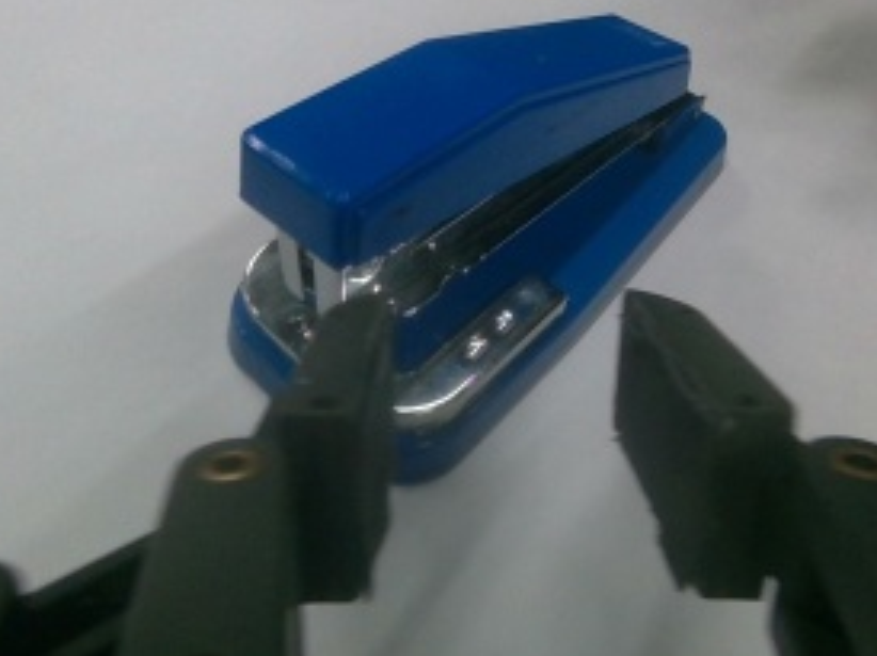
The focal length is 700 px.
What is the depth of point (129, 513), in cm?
12.2
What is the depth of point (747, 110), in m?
0.208
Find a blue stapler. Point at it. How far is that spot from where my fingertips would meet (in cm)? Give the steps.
Where the fingertips would meet: pixel (498, 353), depth: about 11.4 cm
Blue stapler: pixel (475, 184), depth: about 11.2 cm
Ahead = object depth - fingertip depth = 11.2 - 11.4 = -0.2 cm
Right of the fingertips: about -0.4 cm
Down from the fingertips: about -2.7 cm
Distance = sqrt(ahead^2 + right^2 + down^2) = sqrt((-0.2)^2 + (-0.4)^2 + (-2.7)^2) = 2.7 cm
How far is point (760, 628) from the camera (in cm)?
11.6
